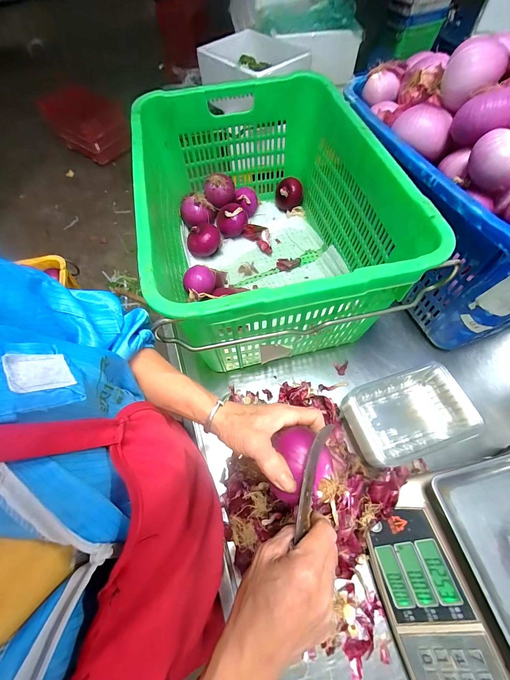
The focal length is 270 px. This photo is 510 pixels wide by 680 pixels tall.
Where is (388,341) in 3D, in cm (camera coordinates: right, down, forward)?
(30.6, 0.4, 61.9)

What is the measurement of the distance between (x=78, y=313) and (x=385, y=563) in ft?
1.77

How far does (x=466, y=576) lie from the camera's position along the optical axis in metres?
0.36

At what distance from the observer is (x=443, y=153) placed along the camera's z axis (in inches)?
18.46

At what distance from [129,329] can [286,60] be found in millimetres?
1707

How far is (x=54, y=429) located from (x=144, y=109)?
63.6 centimetres

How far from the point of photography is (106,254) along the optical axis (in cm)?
170.8

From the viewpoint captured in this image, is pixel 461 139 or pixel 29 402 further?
pixel 461 139

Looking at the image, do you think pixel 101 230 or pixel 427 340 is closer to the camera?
pixel 427 340

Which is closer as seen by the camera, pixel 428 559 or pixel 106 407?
pixel 106 407

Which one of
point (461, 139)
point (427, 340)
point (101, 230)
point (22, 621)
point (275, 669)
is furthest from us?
point (101, 230)

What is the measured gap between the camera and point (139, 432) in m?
0.24

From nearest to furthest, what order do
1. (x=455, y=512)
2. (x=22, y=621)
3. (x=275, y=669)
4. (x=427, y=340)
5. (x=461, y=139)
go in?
(x=22, y=621) → (x=275, y=669) → (x=455, y=512) → (x=461, y=139) → (x=427, y=340)

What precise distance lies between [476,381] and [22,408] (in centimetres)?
74.8

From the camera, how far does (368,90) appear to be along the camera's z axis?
21.38 inches

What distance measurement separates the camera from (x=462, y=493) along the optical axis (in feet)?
1.24

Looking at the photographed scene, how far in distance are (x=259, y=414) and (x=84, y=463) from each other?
15.9cm

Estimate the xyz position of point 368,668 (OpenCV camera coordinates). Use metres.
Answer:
(0.161, 0.464, 0.382)

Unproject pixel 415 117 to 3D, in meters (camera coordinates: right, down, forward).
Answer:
(0.273, -0.377, 0.458)

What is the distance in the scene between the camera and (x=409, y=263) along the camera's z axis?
0.35 meters

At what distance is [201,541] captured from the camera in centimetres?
29.5

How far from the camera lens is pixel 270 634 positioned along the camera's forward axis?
0.676ft

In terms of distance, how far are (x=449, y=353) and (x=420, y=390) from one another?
0.16 metres
